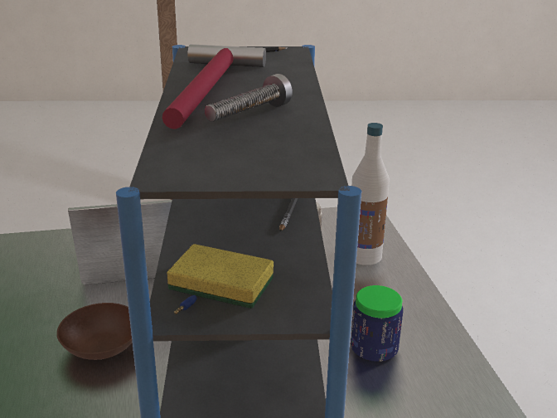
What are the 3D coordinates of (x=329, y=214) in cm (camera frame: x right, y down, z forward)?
(12.3, 1.3, 165.7)

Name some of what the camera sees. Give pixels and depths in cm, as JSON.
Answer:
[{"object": "bottle", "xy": [371, 198], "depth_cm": 138.4}, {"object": "jar", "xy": [376, 323], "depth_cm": 114.1}, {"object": "hammer", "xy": [209, 76], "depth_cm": 86.8}, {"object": "sponge", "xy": [221, 275], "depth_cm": 76.2}]

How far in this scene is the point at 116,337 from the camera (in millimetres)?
1226

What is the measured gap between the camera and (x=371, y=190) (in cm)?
137.5

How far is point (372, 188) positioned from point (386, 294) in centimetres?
27.0

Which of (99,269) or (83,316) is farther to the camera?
(99,269)

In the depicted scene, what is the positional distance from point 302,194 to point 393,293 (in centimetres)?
59.3

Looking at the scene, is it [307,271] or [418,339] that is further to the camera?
[418,339]

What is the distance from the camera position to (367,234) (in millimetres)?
1423

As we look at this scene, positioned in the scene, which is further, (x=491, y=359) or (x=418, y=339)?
(x=491, y=359)

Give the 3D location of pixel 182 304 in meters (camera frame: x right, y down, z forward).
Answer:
(-0.104, 0.104, 0.742)

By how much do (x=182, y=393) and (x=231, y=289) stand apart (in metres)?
0.202

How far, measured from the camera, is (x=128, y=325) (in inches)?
48.63

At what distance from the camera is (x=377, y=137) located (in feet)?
4.423

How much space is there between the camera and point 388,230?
159.2cm

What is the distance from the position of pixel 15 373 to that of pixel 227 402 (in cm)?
48.0

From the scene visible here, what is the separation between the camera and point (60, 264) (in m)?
1.443

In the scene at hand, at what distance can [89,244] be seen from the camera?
1.311 meters
